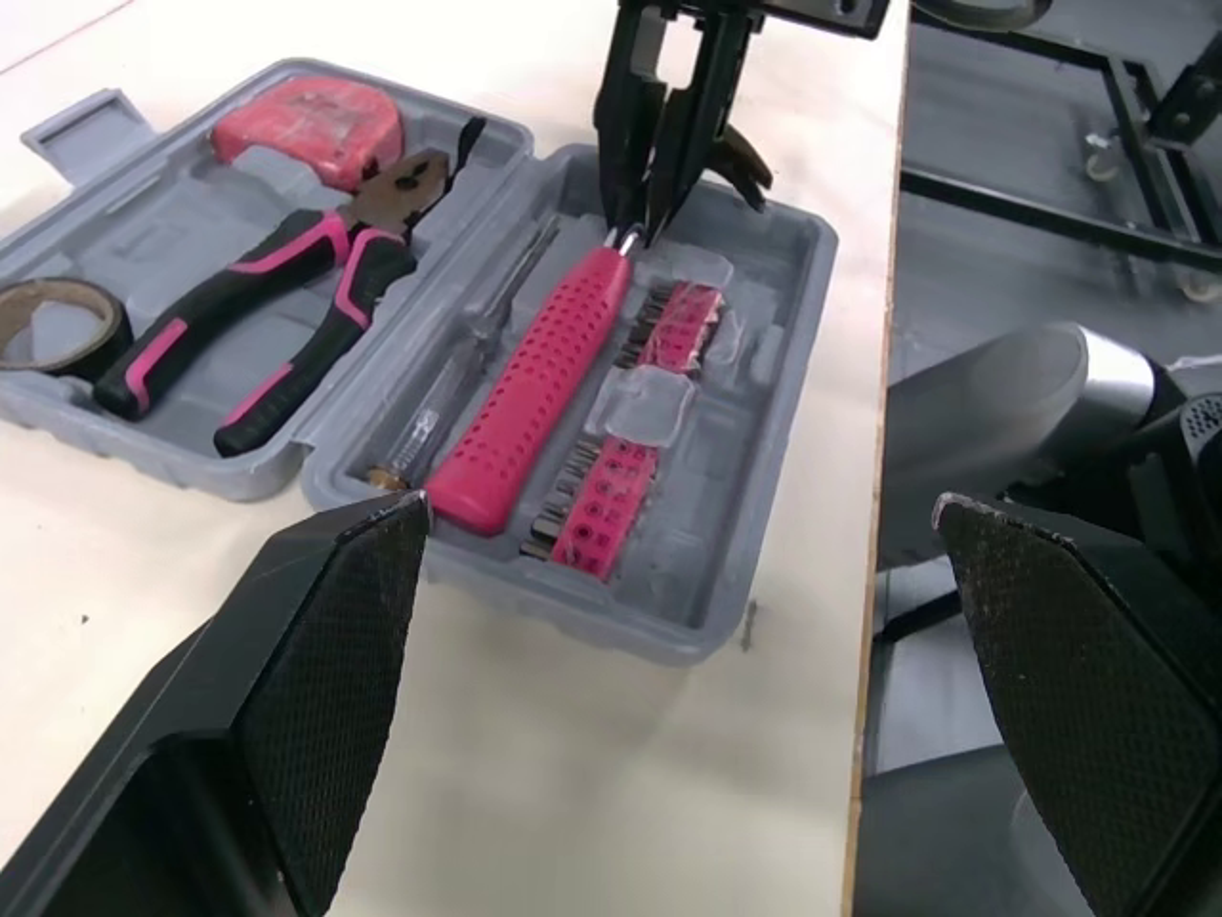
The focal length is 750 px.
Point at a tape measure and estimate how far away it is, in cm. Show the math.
Location: (308, 125)
Opposite edges: (236, 108), (403, 148)
Size in pixels = √((403 − 236)² + (148 − 108)²) = 172 px
Physical size ≈ 6.4 cm
Depth = focal length × physical size ÷ size in pixels = 750 × 6.4 ÷ 172 = 27.9 cm
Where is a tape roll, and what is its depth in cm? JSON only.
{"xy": [41, 316], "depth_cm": 22.1}
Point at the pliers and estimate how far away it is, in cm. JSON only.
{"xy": [212, 314], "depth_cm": 22.5}
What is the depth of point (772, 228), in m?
0.302
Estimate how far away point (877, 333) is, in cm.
28.9
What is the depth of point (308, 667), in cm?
6.5
